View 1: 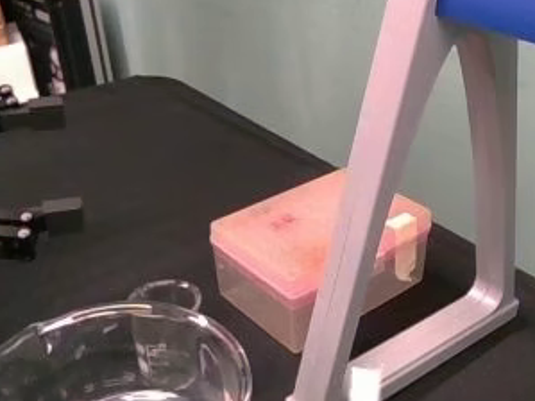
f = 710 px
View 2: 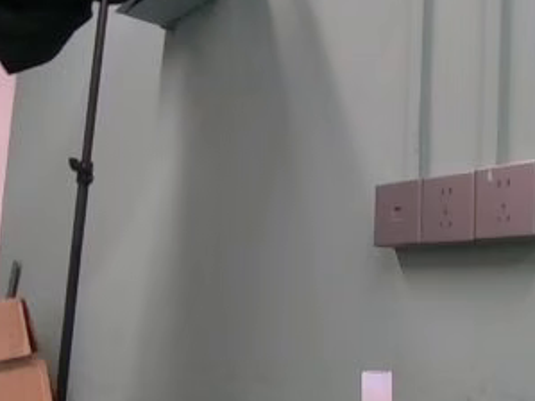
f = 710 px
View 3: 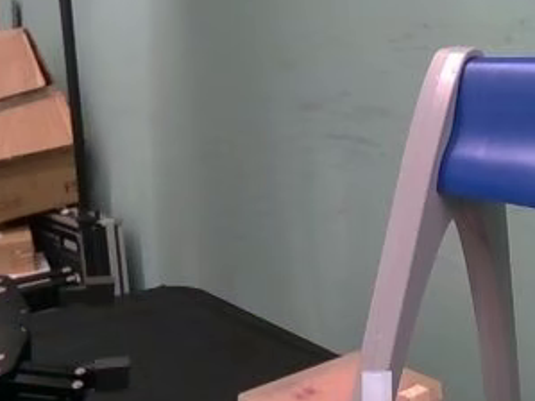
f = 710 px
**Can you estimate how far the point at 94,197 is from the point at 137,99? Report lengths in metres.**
0.433m.

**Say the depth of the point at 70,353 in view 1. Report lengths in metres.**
0.265m.

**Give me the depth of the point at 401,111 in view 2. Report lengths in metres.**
1.011m.

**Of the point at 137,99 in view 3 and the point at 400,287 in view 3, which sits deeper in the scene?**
The point at 137,99 in view 3.

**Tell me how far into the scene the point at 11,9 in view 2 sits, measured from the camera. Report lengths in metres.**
1.254m.

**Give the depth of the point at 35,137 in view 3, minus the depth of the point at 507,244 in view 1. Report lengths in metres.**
1.369m.

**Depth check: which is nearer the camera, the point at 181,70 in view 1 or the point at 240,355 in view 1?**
The point at 240,355 in view 1.

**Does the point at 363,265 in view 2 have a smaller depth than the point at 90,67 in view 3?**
Yes.

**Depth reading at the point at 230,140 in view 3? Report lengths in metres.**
1.312m.

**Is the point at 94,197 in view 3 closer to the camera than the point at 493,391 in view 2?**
No.

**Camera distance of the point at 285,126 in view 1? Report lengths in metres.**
1.193m.

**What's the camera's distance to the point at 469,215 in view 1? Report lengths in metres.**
0.874m.

